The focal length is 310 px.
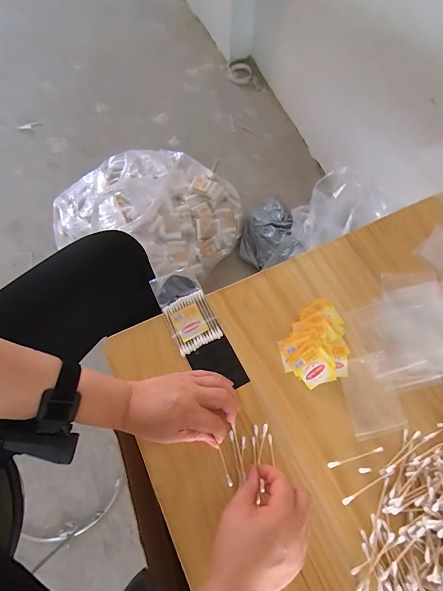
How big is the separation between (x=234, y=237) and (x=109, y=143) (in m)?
0.71

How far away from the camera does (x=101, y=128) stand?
4.148ft

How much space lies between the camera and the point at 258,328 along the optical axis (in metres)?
0.44

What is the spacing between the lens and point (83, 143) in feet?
4.20

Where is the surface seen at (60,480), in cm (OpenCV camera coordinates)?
(-41.9, 48.2, 81.9)

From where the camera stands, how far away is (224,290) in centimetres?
45.4

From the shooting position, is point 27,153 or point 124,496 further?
point 27,153

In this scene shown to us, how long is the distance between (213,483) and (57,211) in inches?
34.74

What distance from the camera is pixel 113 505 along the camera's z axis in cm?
81.5

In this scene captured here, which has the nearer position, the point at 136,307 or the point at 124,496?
the point at 136,307

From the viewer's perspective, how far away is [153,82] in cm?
121.2

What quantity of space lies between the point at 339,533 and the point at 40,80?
5.612 feet

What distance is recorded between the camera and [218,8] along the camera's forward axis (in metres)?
1.34

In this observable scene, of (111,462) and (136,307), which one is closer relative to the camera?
(136,307)

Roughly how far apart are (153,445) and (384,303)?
360mm

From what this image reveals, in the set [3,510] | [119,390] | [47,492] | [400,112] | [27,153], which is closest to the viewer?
[119,390]

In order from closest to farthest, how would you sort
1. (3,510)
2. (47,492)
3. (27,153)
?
(3,510)
(47,492)
(27,153)

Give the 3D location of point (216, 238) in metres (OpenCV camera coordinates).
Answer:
(-0.015, -0.172, 0.945)

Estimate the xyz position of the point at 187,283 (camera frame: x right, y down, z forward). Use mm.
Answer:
(-49, -18, 456)

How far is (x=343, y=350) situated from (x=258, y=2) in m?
1.45

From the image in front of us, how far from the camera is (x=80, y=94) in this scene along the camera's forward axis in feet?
4.16

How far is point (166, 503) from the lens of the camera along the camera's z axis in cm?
37.0

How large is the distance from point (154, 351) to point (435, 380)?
0.37 meters
